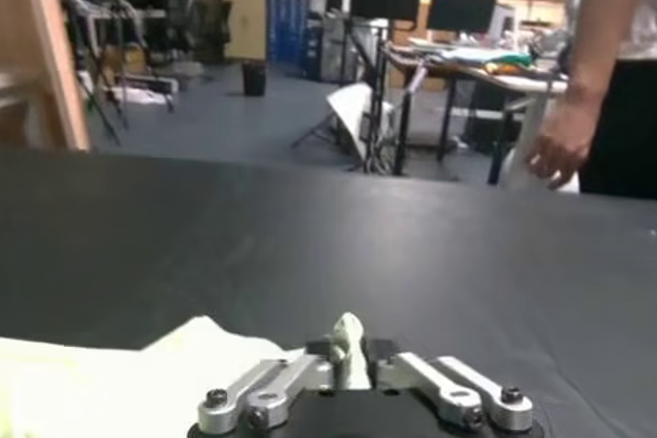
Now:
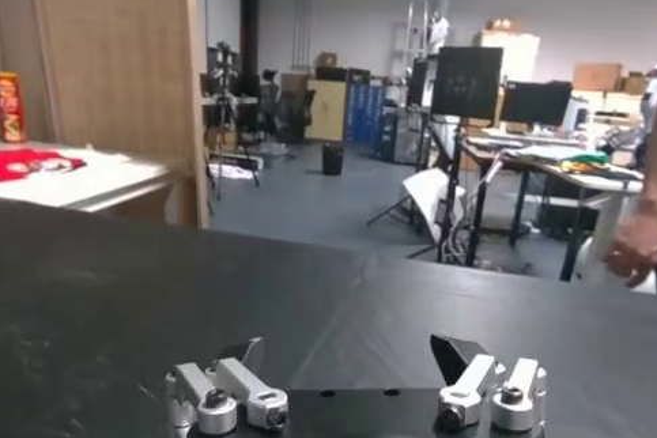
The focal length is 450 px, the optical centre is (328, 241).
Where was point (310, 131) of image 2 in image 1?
[230, 49]
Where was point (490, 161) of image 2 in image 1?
[413, 68]
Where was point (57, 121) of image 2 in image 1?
out of view
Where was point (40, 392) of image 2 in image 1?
out of view
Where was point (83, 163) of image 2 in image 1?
out of view
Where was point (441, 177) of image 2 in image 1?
[365, 90]
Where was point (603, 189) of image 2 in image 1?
[527, 91]
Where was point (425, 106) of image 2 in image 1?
[345, 12]
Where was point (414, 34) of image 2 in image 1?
out of view
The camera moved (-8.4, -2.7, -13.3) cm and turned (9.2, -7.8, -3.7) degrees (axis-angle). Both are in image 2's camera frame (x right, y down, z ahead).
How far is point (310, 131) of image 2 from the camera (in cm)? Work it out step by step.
Match in image 1: (230, 49)
Lens distortion: small
Without the rotation = (230, 49) rotated by (-9.2, 7.8, 3.7) degrees = (306, 129)
Parallax in x = 306 - 310 = -4 px, too small to triangulate
Estimated depth ≈ 780.1 cm
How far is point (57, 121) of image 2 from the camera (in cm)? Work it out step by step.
Match in image 1: out of view, so can't triangulate
Estimated depth ≈ 153.8 cm
